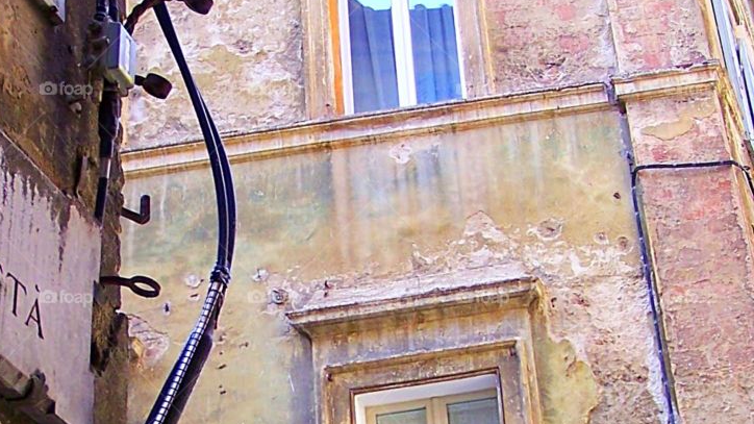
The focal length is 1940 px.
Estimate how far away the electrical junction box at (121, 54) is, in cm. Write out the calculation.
Endpoints: (120, 23), (120, 93)
Actual span ≈ 17.5 cm
Span in pixels = 93 - 23 = 70 px
Distance = focal length × actual span / span in pixels = 1940 × 17.5 / 70 = 485.0 cm
